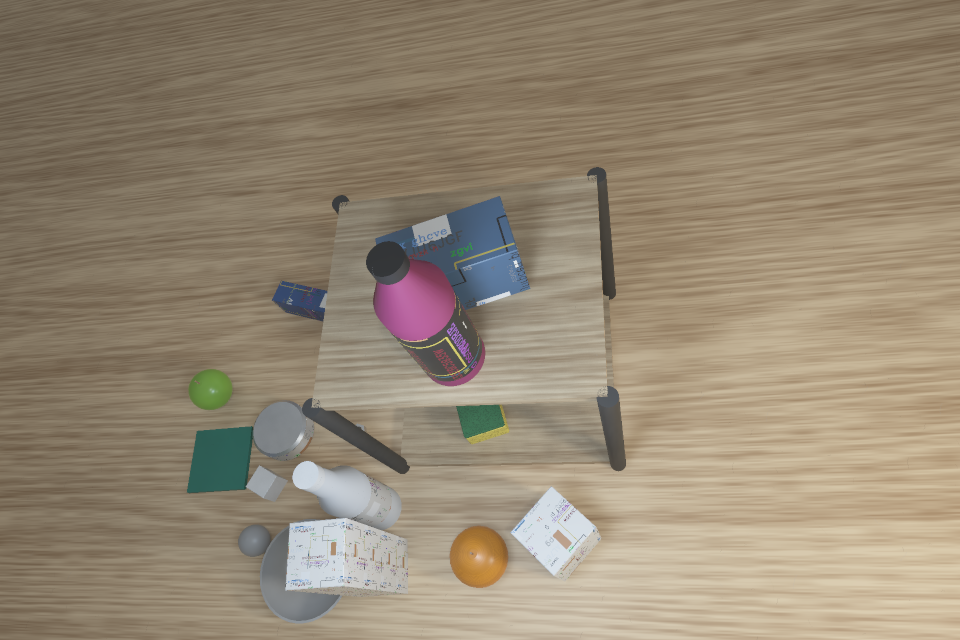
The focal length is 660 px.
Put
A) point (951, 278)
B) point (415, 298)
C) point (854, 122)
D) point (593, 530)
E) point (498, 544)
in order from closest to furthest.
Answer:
point (415, 298), point (593, 530), point (498, 544), point (951, 278), point (854, 122)

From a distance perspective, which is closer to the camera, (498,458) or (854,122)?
(498,458)

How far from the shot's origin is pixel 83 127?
1.392 metres

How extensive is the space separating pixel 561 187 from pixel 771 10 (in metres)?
0.684

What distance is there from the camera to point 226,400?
1.017 meters

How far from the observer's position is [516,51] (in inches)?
47.63

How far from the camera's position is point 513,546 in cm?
85.8

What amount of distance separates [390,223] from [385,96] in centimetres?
58.1

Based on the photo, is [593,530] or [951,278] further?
[951,278]

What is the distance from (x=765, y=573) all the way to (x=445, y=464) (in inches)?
16.47

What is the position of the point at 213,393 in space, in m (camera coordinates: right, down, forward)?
(-0.401, 0.110, 0.995)

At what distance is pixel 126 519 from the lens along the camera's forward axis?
39.23 inches

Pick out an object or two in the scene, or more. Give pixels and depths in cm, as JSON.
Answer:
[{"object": "tile", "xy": [221, 460], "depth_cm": 99.4}]

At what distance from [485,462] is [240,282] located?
543 mm

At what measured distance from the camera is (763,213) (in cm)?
97.1

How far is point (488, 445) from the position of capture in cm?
90.7

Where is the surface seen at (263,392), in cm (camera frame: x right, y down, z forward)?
(-33.8, 11.3, 103.4)

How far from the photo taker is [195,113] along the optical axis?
133.3 centimetres
